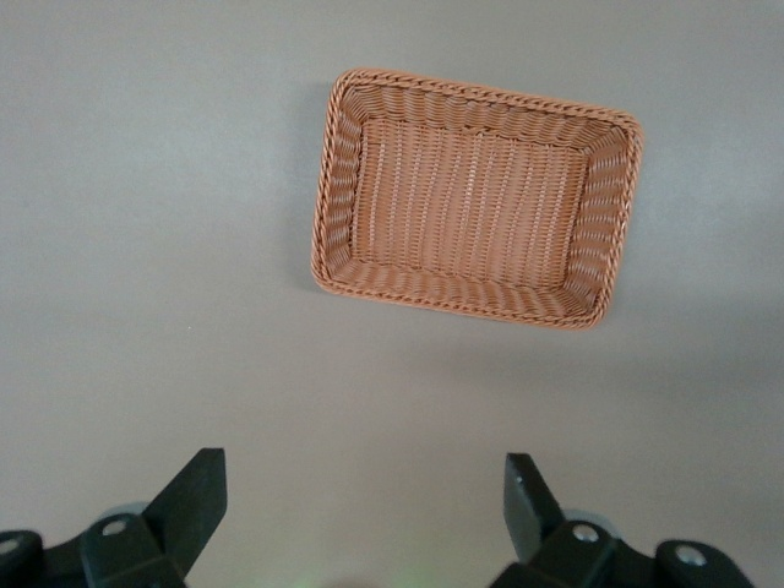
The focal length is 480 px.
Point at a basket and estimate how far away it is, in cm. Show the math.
Position in the image: (478, 201)
Endpoints: (321, 175), (626, 225)
Size in the image = sqrt((626 - 321)^2 + (225 - 175)^2) = 309 px
True size ≈ 34.3 cm
Depth = focal length * true size / size in the image = 480 * 34.3 / 309 = 53.3 cm
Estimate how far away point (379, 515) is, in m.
0.655
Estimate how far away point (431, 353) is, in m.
0.617
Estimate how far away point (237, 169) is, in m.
0.576
